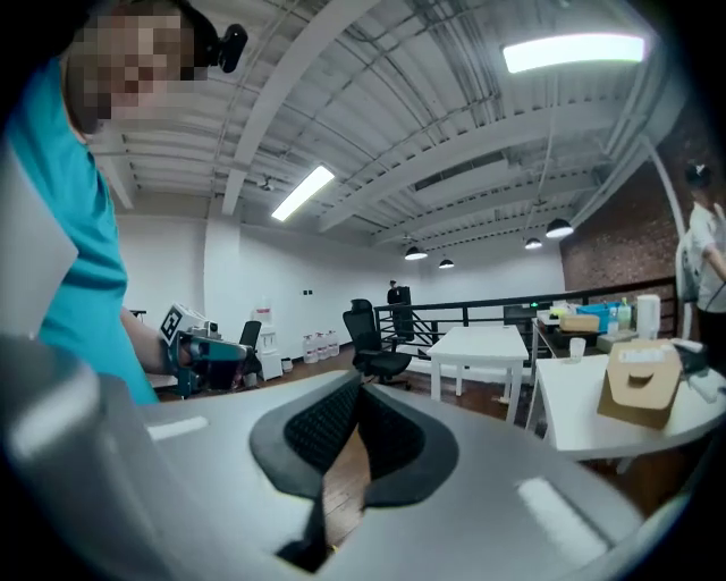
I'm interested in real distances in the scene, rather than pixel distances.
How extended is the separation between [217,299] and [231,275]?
0.484 metres

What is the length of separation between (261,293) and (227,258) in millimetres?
902

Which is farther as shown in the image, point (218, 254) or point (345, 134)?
point (218, 254)

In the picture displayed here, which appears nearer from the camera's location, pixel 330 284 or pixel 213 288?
pixel 213 288

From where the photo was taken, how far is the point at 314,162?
87.29 inches

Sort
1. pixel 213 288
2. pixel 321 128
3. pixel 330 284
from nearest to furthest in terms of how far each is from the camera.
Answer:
1. pixel 321 128
2. pixel 213 288
3. pixel 330 284

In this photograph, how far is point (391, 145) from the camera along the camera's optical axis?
200.2cm

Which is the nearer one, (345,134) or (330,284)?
(345,134)

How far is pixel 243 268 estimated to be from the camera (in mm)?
2873

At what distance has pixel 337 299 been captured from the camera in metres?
4.106

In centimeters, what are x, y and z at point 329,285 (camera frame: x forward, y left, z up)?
(402.4, 74.0, -10.1)

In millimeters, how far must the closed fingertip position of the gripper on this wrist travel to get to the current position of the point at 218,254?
3480

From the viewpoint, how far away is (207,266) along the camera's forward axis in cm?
234.7

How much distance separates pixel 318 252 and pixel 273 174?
1993 mm

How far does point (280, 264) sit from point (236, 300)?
3.684 feet

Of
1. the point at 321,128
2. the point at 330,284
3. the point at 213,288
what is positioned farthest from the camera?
the point at 330,284

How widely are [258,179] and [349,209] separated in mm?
1713

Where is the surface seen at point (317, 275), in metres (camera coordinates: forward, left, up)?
(3.864, 1.001, 0.136)

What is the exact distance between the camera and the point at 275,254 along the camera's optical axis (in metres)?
3.309

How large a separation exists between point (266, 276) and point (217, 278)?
911mm

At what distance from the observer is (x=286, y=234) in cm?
351.6

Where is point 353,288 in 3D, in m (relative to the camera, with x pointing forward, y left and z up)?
(4.439, 0.193, -0.199)

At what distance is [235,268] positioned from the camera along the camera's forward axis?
2666mm

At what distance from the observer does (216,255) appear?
8.089 feet

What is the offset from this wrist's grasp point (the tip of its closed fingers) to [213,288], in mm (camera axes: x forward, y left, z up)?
(2285, 2474, -79)
